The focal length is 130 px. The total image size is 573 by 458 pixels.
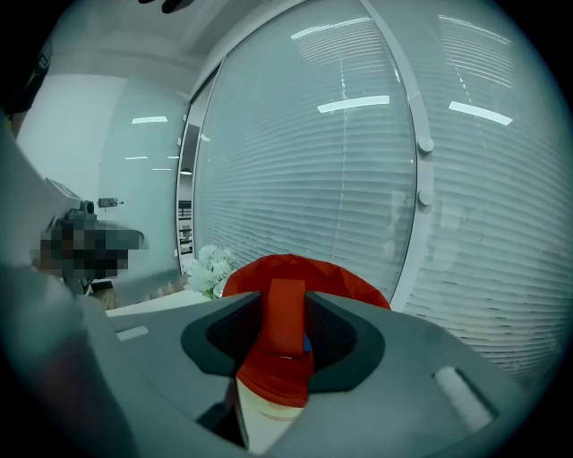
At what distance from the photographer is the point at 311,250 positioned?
0.331 m

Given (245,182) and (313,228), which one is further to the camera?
(245,182)

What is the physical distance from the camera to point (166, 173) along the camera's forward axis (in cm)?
121.9

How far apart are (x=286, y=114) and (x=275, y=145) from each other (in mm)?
104

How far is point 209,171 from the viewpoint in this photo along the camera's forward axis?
65.5cm

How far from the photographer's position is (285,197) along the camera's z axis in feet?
1.211

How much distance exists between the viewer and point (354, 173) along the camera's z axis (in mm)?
255

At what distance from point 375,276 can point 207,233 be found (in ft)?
2.622

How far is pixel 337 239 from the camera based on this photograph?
28.9 cm

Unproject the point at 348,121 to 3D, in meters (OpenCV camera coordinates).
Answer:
(0.144, -0.239, 0.246)

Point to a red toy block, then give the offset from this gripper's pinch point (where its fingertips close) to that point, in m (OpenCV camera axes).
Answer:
(286, 324), offset (0.008, 0.022, -0.018)

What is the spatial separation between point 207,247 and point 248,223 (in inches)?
6.70

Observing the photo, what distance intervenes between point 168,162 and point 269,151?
1.657 metres

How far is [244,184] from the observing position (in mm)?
475

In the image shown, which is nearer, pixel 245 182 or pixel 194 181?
pixel 245 182

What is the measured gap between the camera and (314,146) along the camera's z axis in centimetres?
30.4

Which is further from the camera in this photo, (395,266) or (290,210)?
(290,210)

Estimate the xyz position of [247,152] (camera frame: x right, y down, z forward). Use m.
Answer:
(-0.144, -0.273, 0.457)
